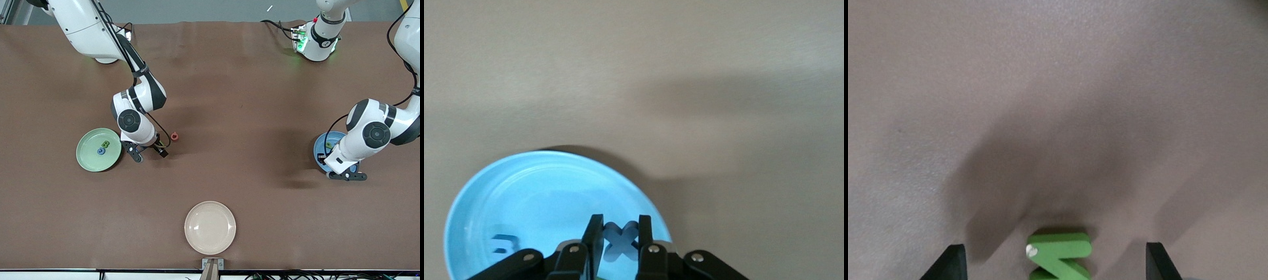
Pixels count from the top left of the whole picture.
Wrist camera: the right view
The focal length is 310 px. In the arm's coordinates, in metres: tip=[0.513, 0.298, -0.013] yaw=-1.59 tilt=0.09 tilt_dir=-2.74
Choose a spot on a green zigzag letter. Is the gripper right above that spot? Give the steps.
Green zigzag letter: pixel (1060, 265)
Spot straight below the gripper: (1055, 249)
Gap right in the picture ≈ 0.002 m
Gap up in the picture ≈ -0.001 m
Picture right, in the arm's axes = (cos(yaw), sin(yaw)) = (cos(-1.59), sin(-1.59)) = (-0.019, -1.000)
Picture up, in the arm's axes = (-sin(yaw), cos(yaw)) = (1.000, -0.019)
Move = gap right · picture right + gap up · picture up = 0.002 · (-0.019, -1.000) + (-0.001) · (1.000, -0.019) = (-0.001, -0.002) m
New position = tip + move = (0.513, 0.298) + (-0.001, -0.002) = (0.512, 0.296) m
Distance to move = √((-0.001)² + (-0.002)²) = 0.002 m
Lined up (within 0.02 m)? 0.002 < 0.02, so yes
